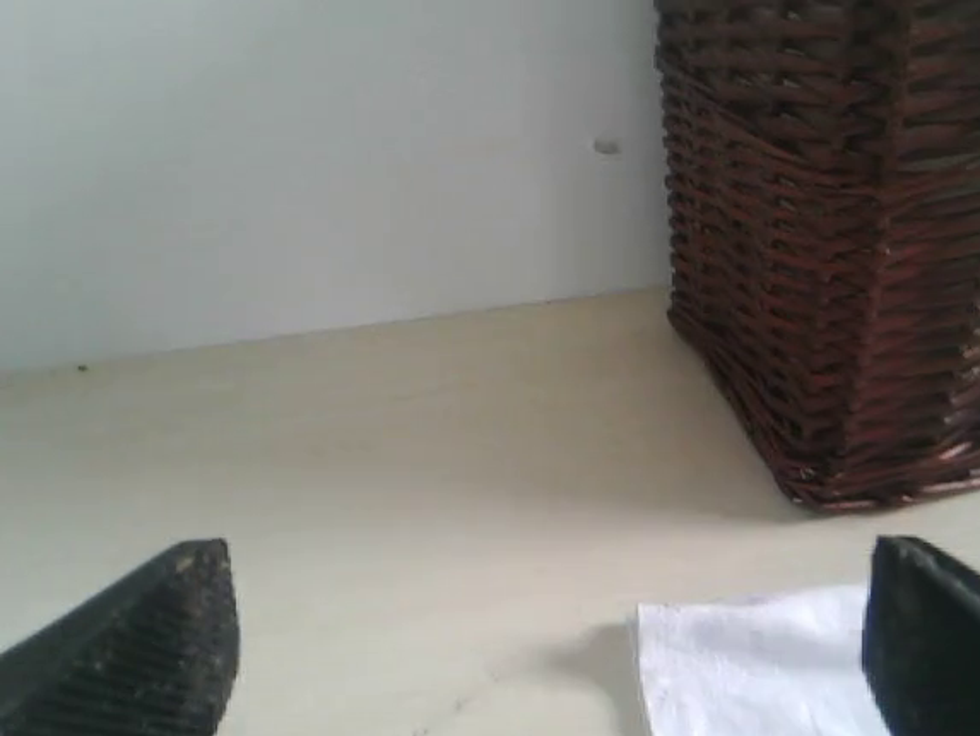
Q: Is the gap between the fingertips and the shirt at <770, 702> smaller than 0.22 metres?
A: no
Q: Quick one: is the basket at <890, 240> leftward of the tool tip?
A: no
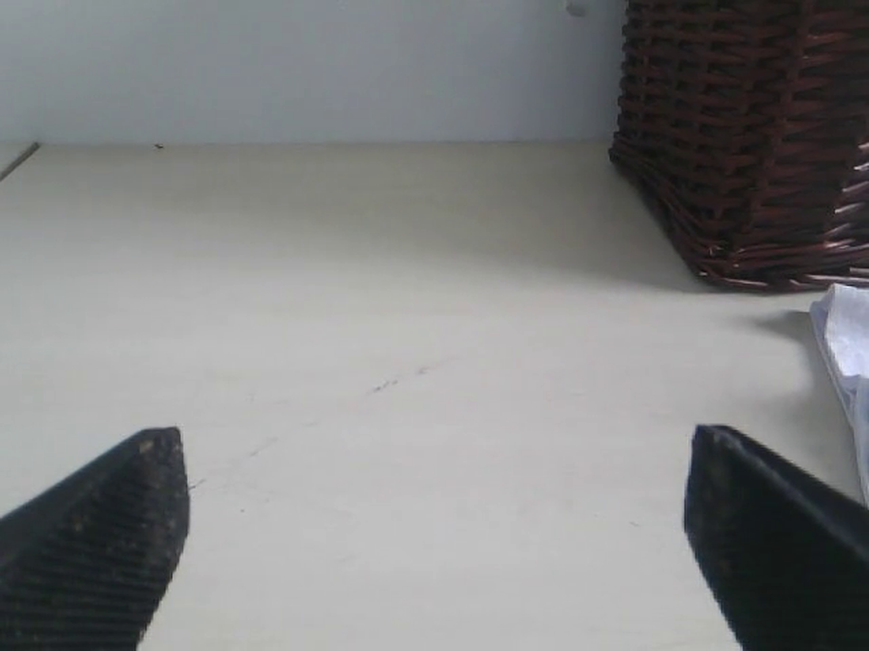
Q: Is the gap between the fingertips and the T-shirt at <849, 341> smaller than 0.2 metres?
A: no
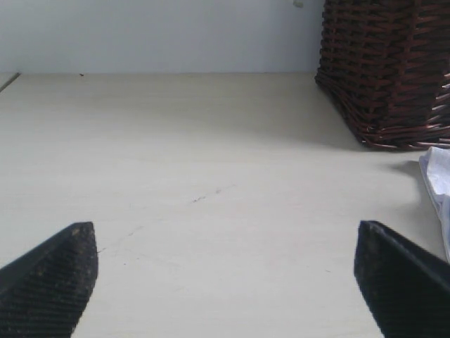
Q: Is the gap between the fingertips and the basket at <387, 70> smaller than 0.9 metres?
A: yes
